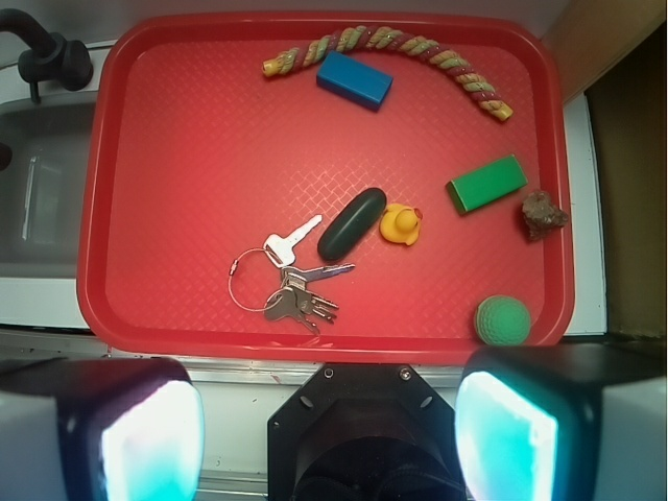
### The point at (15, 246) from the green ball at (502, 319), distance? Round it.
~43 centimetres.

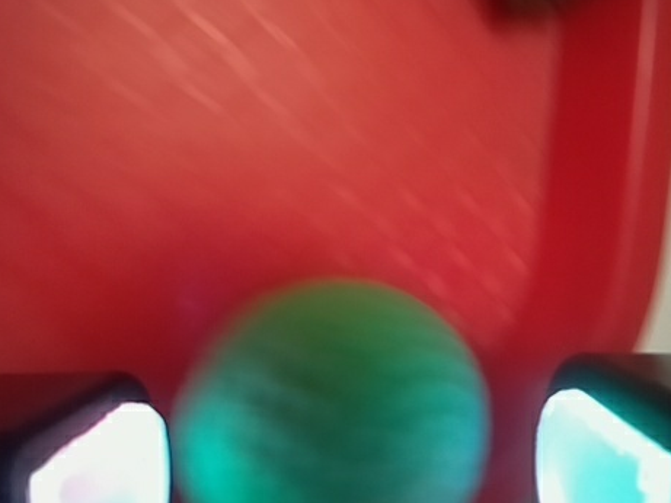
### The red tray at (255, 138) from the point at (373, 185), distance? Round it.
~2 centimetres.

